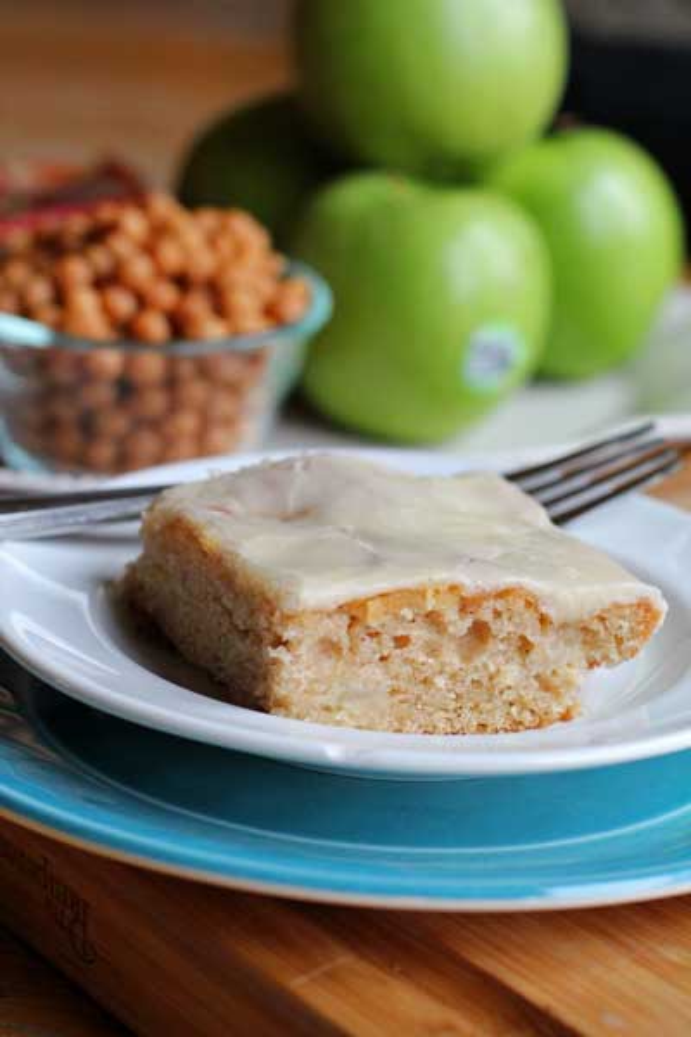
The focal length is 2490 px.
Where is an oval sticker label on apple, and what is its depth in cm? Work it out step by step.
Location: (491, 356)
Opposite edges: (469, 388), (512, 327)
Span in pixels = sqrt((512 - 469)^2 + (388 - 327)^2) = 75 px
Real span ≈ 2.1 cm
Depth = focal length * real span / span in pixels = 2490 * 2.1 / 75 = 69.7 cm
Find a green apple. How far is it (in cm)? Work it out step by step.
Location: (420, 305)
Opposite edges: (420, 184), (420, 439)
Span in pixels = 439 - 184 = 255 px
Real span ≈ 7.2 cm
Depth = focal length * real span / span in pixels = 2490 * 7.2 / 255 = 70.3 cm
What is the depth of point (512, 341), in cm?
71.5
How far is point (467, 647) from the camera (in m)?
0.44
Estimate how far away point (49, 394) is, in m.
0.64
